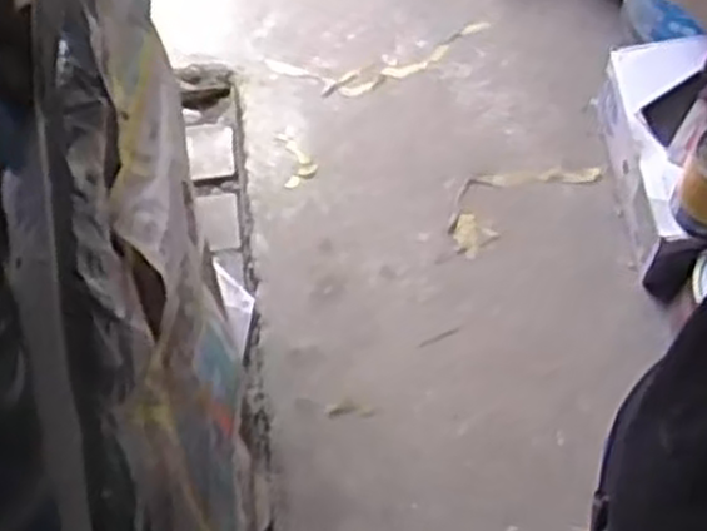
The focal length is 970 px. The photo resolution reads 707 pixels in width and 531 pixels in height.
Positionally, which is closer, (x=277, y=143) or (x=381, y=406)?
(x=381, y=406)

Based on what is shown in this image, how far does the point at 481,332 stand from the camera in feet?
5.043

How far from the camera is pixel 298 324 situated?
1.528 m

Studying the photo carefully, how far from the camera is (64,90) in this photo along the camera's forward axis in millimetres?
699

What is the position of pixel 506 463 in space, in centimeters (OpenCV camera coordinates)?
(22.5, 29.2, 142.9)

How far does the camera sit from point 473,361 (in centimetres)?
151.3

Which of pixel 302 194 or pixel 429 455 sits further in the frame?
pixel 302 194

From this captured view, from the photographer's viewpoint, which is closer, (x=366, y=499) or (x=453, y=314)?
(x=366, y=499)

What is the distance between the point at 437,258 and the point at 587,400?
0.329 meters

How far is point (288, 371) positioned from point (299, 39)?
25.15 inches

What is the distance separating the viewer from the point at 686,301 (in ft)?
4.987

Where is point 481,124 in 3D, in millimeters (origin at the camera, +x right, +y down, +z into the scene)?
(223, -246, 1695)

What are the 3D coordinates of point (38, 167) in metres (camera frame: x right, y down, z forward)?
(-0.210, -0.065, 0.656)

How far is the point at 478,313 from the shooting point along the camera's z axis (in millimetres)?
1552

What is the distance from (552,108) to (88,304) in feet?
3.966

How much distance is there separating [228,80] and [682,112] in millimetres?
778

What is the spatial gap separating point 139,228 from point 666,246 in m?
0.835

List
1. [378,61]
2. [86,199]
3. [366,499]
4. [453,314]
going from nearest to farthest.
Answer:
[86,199]
[366,499]
[453,314]
[378,61]

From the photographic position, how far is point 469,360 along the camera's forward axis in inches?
59.56

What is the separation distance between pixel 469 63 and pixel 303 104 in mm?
313

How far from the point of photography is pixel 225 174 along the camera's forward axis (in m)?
1.646

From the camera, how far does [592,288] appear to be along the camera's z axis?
156.4 cm

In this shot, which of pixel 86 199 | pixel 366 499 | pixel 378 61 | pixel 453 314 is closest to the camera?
pixel 86 199
